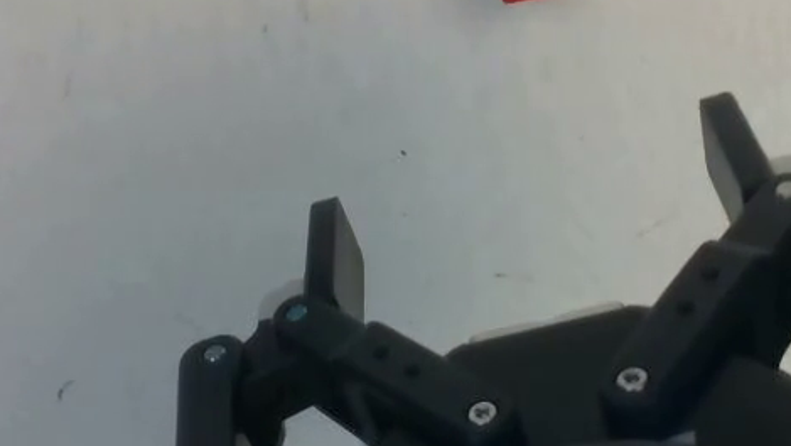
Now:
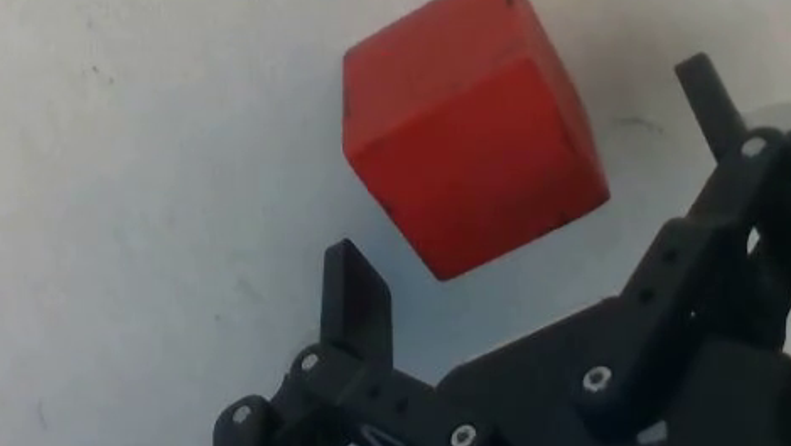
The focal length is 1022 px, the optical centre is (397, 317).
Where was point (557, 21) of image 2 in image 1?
out of view
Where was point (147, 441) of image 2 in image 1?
[151, 139]
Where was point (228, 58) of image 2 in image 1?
out of view
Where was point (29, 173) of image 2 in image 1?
out of view
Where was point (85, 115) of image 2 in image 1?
out of view
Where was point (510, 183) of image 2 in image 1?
out of view
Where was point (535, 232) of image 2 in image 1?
out of view
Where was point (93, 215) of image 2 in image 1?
out of view
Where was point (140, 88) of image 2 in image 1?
out of view
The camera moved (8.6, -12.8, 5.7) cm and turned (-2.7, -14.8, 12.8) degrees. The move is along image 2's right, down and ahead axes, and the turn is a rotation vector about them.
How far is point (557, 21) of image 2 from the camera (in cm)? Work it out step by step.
Same point in image 1: out of view, so can't triangulate
Depth by eye ≈ 27.3 cm
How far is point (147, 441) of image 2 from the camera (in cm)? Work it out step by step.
Same point in image 1: (151, 139)
Lens distortion: small
Without the rotation = (151, 139) rotated by (2.7, 14.8, -12.8) degrees = (379, 124)
Disparity in y = 124 - 441 = -317 px
Pixels from centre = 124 - 317 = -193 px
Depth = (focal length * move down - pixels from centre * move ahead) / disparity = (1022 * (-12.8) - (-193) * 5.7) / (-317) = (-13081.6 - (-1100.1)) / (-317) = -11981.5 / (-317) = 37.8 cm
